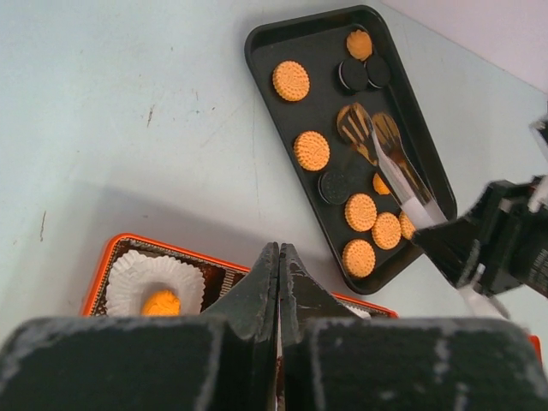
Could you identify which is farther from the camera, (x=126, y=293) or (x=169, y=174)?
(x=169, y=174)

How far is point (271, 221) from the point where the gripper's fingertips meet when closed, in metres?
0.271

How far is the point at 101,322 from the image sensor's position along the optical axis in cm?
3.4

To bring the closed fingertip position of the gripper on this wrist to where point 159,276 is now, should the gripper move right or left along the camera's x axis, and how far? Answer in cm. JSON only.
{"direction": "left", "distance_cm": 11.2}

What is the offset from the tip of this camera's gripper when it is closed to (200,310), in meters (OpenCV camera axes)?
(-0.073, 0.083, 0.208)

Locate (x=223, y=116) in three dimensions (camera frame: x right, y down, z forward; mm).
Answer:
(-56, -98, 406)

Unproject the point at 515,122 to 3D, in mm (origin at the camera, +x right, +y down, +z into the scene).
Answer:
(465, -161, 690)

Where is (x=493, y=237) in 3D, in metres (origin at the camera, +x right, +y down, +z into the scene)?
(0.179, 0.026, 0.293)

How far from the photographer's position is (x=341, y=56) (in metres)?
0.498

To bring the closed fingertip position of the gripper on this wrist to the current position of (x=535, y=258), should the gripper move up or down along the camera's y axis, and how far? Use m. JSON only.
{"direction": "down", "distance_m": 0.023}

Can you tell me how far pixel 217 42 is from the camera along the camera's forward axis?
413 millimetres

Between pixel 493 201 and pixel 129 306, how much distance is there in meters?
0.321

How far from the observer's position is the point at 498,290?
0.302 meters

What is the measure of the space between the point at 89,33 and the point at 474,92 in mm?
601

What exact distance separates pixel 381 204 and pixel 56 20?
0.417 metres

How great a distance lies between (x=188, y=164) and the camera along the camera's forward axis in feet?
1.252

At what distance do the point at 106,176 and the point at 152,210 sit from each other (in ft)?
0.168

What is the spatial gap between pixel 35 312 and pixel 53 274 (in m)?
0.033

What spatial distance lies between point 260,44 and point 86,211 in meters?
0.269

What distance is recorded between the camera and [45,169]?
1.055ft

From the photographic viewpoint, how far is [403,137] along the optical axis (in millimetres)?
539

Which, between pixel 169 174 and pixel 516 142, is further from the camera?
pixel 516 142

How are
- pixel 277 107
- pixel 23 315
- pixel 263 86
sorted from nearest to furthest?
pixel 23 315
pixel 263 86
pixel 277 107

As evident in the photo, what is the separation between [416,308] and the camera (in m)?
0.513

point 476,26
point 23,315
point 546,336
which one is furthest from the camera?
point 546,336

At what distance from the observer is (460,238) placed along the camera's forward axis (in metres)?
0.319

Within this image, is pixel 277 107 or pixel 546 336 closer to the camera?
pixel 277 107
